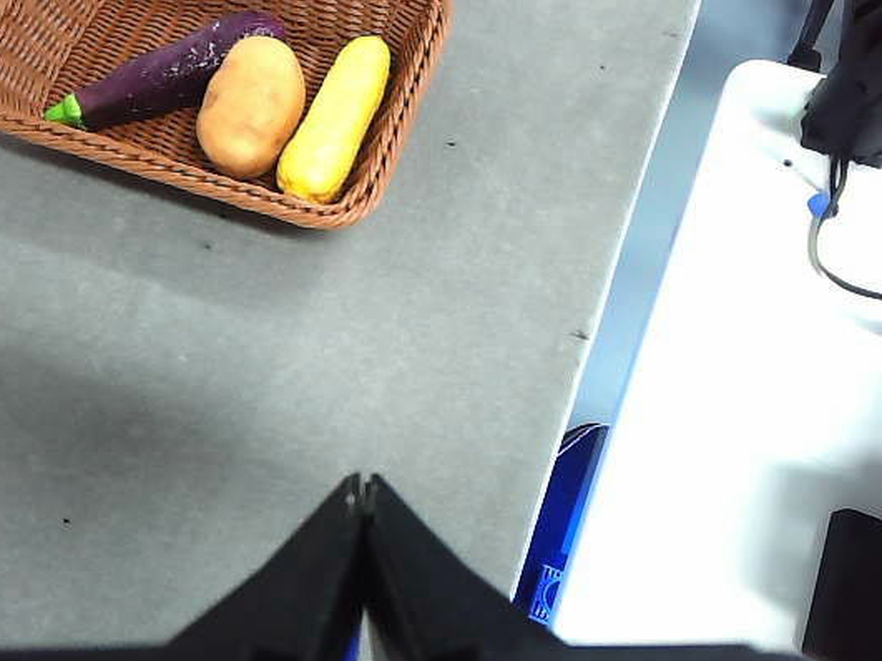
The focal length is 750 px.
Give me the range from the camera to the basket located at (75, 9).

55.4 centimetres

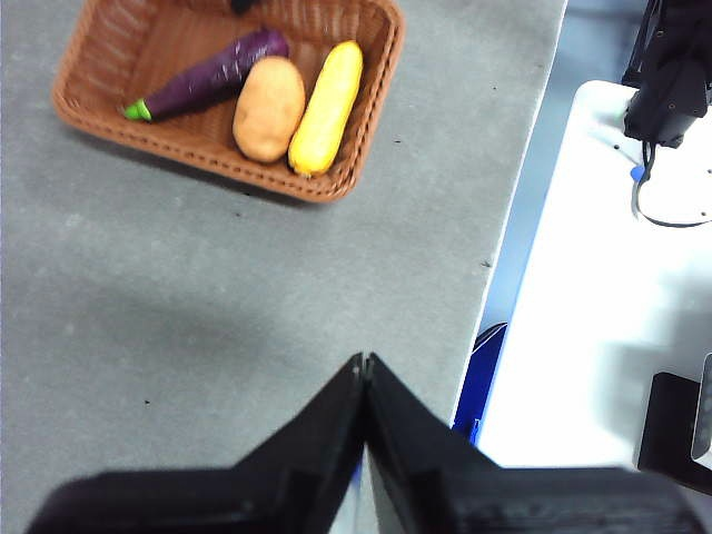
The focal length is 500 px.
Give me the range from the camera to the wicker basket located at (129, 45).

53.5 centimetres

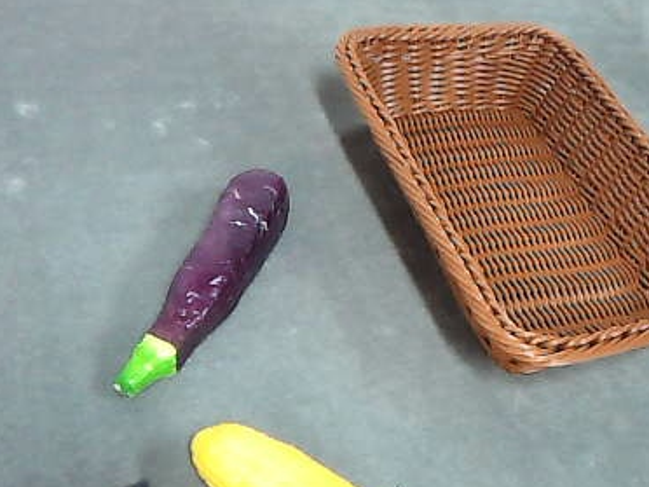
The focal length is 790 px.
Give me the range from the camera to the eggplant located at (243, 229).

44.9 centimetres

